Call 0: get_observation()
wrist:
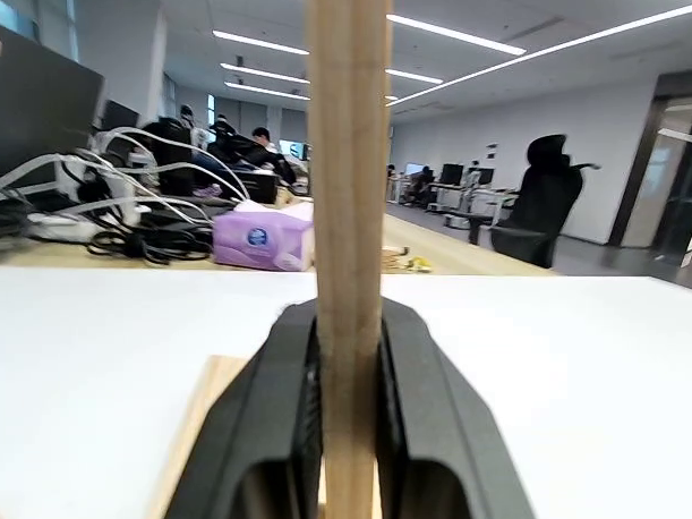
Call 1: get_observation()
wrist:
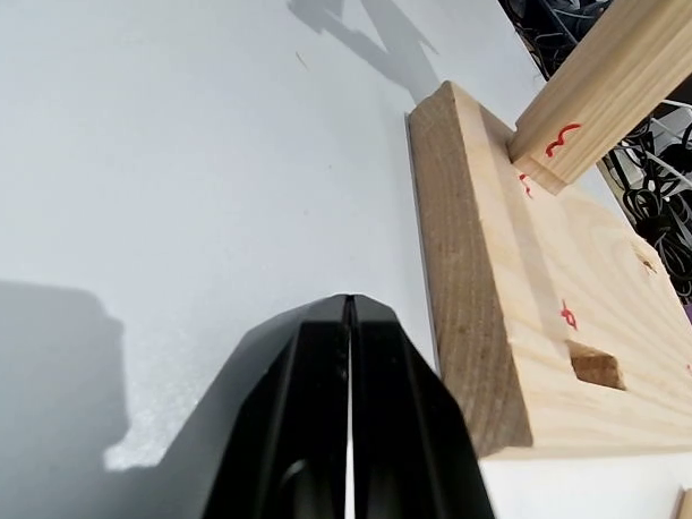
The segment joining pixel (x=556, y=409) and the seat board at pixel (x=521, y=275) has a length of 46 mm.
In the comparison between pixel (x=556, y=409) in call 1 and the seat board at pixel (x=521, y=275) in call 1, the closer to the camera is pixel (x=556, y=409) in call 1.
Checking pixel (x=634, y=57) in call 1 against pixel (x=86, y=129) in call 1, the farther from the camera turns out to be pixel (x=634, y=57) in call 1.
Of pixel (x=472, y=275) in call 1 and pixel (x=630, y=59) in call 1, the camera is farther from pixel (x=630, y=59) in call 1.
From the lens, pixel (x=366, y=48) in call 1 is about 196 mm away.
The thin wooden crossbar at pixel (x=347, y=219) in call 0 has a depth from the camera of 63 mm.
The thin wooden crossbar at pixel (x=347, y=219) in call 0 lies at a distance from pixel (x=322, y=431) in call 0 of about 47 mm.
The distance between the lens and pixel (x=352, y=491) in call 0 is 82 mm.
